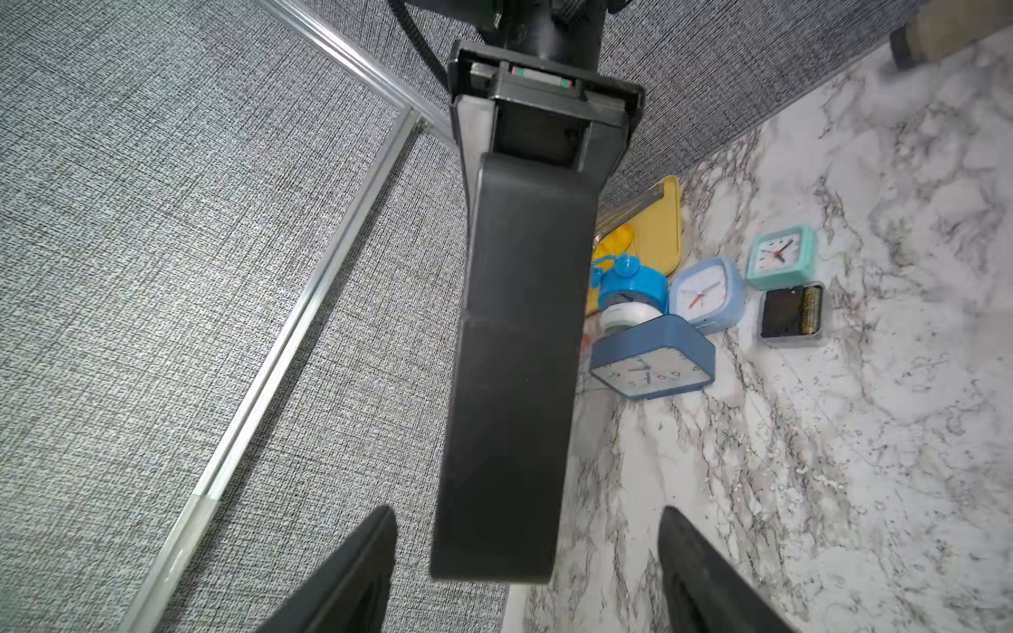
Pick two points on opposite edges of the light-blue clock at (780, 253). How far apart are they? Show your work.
Actual span ~ 7.0 cm
Edge pixels: (778, 230), (784, 287)
Span in pixels = sqrt((784 - 778)**2 + (287 - 230)**2) = 57 px
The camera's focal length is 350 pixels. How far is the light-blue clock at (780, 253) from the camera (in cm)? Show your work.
Depth = focal length * actual span / span in pixels = 350 * 7.0 / 57 = 43.0 cm
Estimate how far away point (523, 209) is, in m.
0.127
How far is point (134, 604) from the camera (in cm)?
38.6
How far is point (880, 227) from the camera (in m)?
0.365
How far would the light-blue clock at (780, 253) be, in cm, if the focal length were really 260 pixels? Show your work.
Depth = focal length * actual span / span in pixels = 260 * 7.0 / 57 = 31.9 cm
